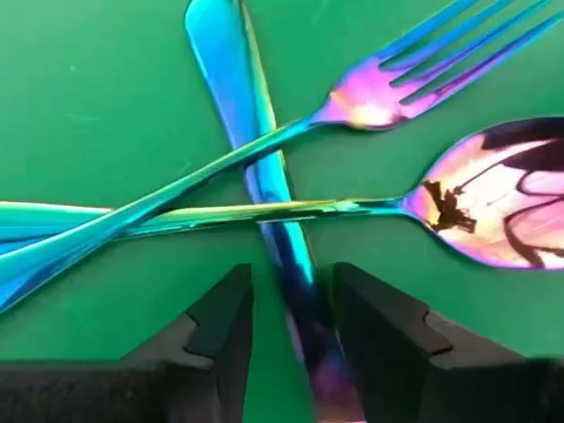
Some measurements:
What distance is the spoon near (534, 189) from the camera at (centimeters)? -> 10.6cm
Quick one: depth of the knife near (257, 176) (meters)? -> 0.105m
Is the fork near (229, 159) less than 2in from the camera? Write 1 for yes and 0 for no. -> 0
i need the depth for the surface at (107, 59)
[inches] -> 4.3in
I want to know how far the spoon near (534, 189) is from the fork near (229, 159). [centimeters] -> 8.2cm
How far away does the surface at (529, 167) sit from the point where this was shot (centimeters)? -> 10.7cm
